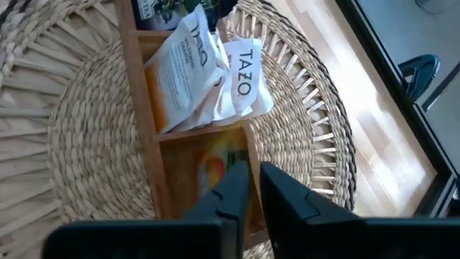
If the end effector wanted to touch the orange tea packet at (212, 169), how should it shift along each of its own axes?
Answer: 0.027 m left; 0.030 m down; 0.052 m forward
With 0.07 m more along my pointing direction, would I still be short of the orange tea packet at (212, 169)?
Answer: no
